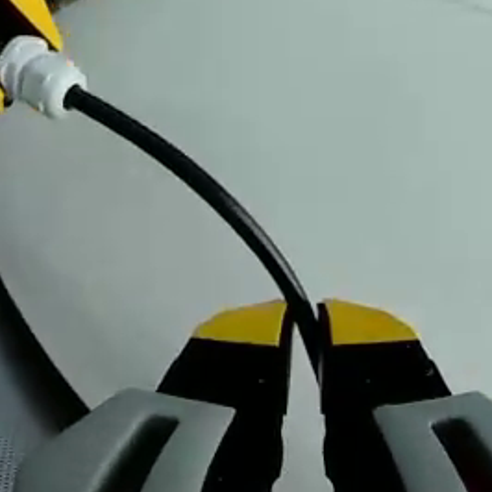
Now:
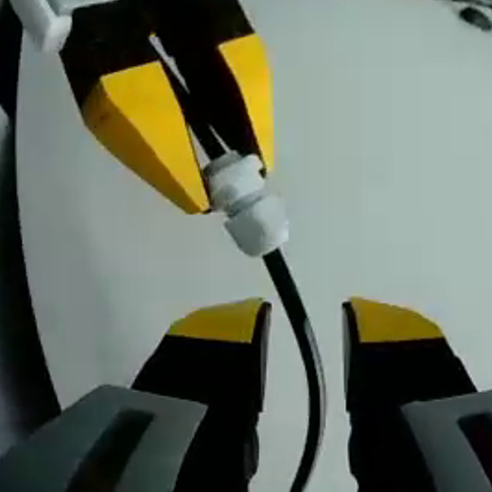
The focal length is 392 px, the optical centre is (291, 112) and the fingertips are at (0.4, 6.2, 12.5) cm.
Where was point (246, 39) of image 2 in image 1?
out of view
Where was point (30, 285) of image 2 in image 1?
[30, 325]
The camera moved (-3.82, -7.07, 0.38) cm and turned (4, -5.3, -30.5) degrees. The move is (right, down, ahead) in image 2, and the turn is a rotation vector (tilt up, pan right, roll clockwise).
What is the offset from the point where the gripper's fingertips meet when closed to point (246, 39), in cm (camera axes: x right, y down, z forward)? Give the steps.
Match in image 1: out of view, so can't triangulate
Estimated depth ~ 13.4 cm
Right of the camera = (x - centre x) * depth / focal length = (246 - 291) * 13.4 / 392 = -1.5 cm
Down from the camera = (y - centre y) * depth / focal length = (39 - 112) * 13.4 / 392 = -2.5 cm
Offset = (right, down, depth) - fingertips = (-1.5, -2.5, 13.4) - (0.4, 6.2, 12.5) = (-1.9, -8.7, 0.9) cm
Would closing now pinch that exact spot? no
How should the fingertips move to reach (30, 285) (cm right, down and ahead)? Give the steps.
Match in image 1: (30, 325)
Lens distortion: too large to triangulate
Estimated depth ~ 20.1 cm
Right of the camera ~ -17.5 cm
Down from the camera ~ 11.6 cm
Offset = (right, down, depth) - fingertips = (-17.5, 11.6, 20.1) - (0.4, 6.2, 12.5) = (-17.9, 5.4, 7.6) cm
Would closing now pinch that exact spot? no
